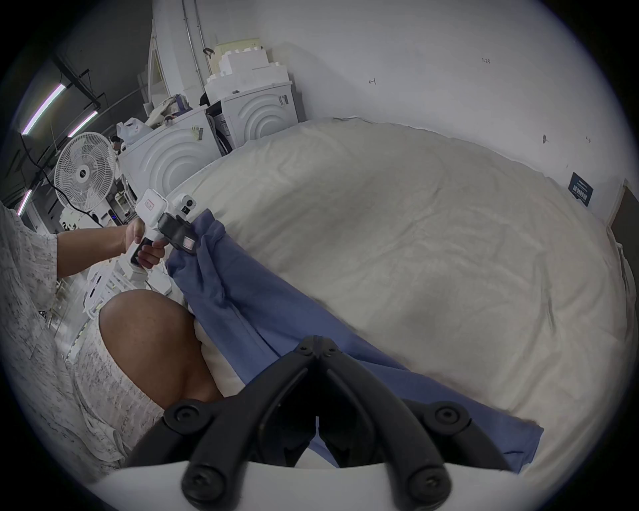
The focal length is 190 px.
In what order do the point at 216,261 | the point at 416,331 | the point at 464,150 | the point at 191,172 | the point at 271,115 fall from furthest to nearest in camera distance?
the point at 271,115 > the point at 191,172 > the point at 464,150 > the point at 216,261 > the point at 416,331

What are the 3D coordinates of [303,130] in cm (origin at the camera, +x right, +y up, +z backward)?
(-8.4, 64.6, -83.5)

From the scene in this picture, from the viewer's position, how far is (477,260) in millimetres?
213

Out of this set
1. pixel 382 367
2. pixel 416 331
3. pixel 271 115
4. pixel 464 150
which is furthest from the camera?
pixel 271 115

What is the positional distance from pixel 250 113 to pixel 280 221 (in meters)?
1.064

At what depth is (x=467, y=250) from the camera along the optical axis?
22.8cm

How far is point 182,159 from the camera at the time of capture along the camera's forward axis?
764 millimetres

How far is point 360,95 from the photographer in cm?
86.0

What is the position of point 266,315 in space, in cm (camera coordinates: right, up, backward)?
(-6.4, -7.2, -21.4)

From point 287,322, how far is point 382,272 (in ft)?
0.439

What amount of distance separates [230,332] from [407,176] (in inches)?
17.76

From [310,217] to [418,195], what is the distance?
217mm

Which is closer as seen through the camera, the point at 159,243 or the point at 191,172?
the point at 159,243

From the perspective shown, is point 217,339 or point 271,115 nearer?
point 217,339

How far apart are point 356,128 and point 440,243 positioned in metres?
0.744

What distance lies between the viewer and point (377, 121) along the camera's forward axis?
926mm

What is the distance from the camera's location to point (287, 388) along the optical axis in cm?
5.9

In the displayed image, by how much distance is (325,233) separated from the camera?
302 millimetres

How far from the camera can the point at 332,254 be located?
271 mm

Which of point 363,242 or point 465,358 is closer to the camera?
point 465,358

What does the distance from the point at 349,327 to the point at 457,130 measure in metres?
1.065

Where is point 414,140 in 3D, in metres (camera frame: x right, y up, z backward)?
(0.356, 0.432, -0.565)

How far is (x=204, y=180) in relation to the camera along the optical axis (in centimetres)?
63.9
